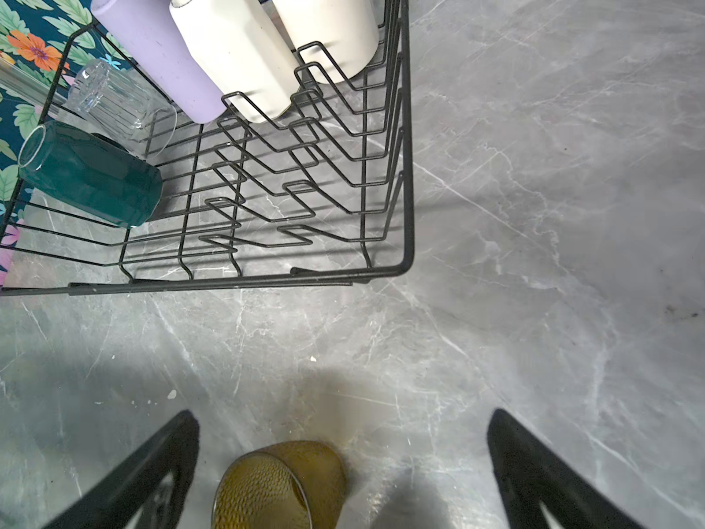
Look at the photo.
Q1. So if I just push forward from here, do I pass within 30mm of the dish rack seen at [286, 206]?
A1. No

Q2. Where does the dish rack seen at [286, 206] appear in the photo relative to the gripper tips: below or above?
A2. Above

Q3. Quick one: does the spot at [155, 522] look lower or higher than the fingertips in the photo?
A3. Lower

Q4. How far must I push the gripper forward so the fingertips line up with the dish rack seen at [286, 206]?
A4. 251mm

